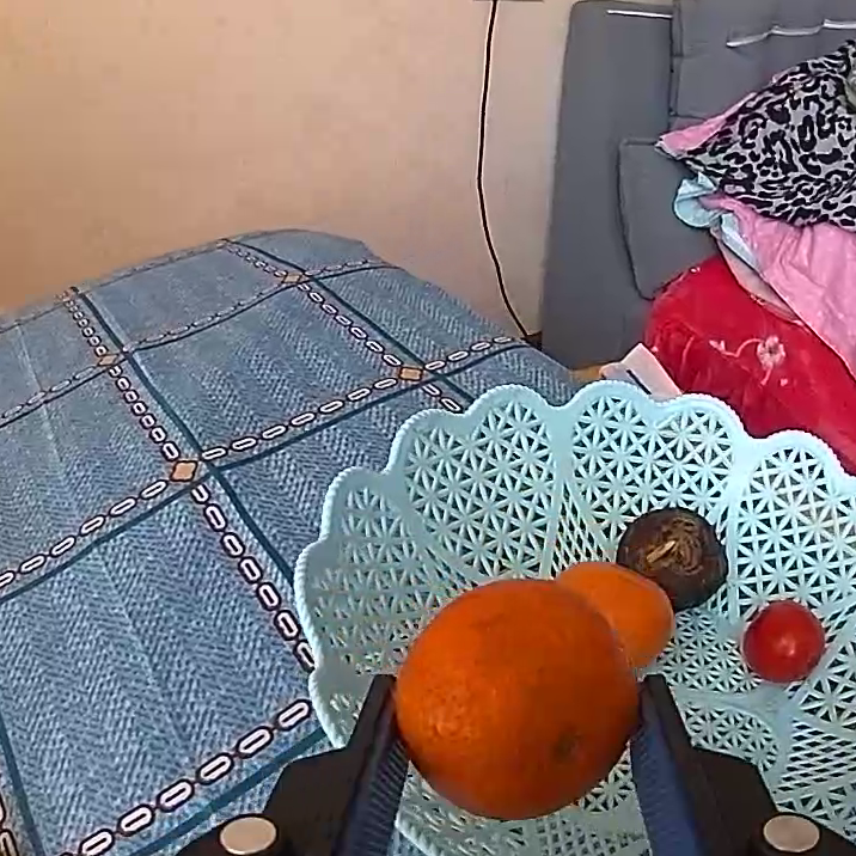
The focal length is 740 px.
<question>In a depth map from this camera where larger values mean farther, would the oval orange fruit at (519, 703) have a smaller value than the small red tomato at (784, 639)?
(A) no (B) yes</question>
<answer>(B) yes</answer>
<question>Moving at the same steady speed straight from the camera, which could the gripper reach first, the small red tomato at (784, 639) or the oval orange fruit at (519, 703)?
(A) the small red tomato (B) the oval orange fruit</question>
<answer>(B) the oval orange fruit</answer>
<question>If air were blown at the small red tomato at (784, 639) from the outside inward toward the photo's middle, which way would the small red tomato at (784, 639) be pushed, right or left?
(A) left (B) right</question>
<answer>(A) left</answer>
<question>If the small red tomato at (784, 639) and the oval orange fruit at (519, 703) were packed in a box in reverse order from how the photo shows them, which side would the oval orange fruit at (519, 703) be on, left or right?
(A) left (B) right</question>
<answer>(B) right</answer>
